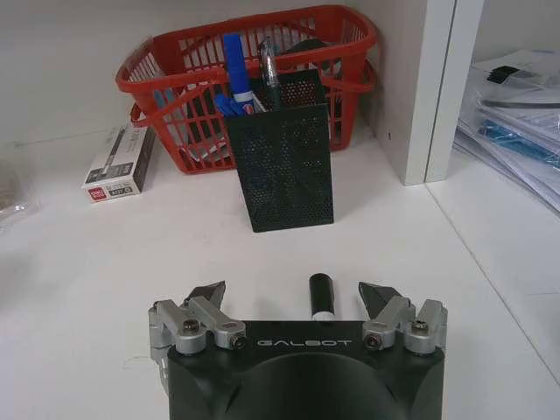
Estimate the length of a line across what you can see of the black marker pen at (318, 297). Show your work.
Physical size ≈ 1.6 cm
Edge pixels: (310, 298), (333, 296)
Apparent size = √((333 − 310)² + (298 − 296)²) = 23 px
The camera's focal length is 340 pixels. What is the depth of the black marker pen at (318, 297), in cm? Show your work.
Depth = focal length × physical size ÷ apparent size = 340 × 1.6 ÷ 23 = 23.7 cm
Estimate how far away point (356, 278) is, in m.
0.252
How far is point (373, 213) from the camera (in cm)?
30.0
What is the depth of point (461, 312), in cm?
22.0
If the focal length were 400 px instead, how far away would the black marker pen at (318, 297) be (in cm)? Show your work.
Depth = focal length × physical size ÷ apparent size = 400 × 1.6 ÷ 23 = 27.8 cm
